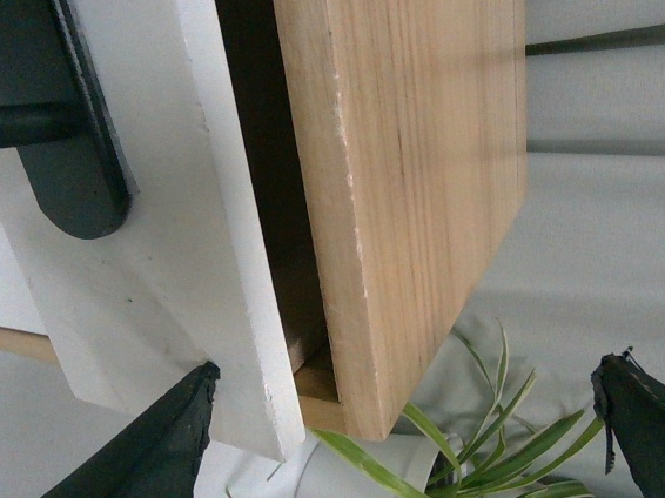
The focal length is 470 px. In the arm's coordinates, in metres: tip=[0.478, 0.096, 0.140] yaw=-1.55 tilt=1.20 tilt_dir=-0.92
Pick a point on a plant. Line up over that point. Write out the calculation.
Plant: at (477, 485)
Where the gripper would land: (288, 362)
Gap right in the picture ≈ 0.388 m
Gap up in the picture ≈ -0.172 m
Picture right, in the arm's axes = (cos(yaw), sin(yaw)) = (cos(-1.55), sin(-1.55)) = (0.021, -1.000)
Picture up, in the arm's axes = (-sin(yaw), cos(yaw)) = (1.000, 0.021)
Move = gap right × picture right + gap up × picture up = 0.388 × (0.021, -1.000) + (-0.172) × (1.000, 0.021) = (-0.164, -0.392) m
New position = tip + move = (0.478, 0.096) + (-0.164, -0.392) = (0.314, -0.296) m
Distance to move = √((-0.164)² + (-0.392)²) = 0.425 m
Already lined up (within 0.02 m)? 0.425 ≥ 0.02, so no
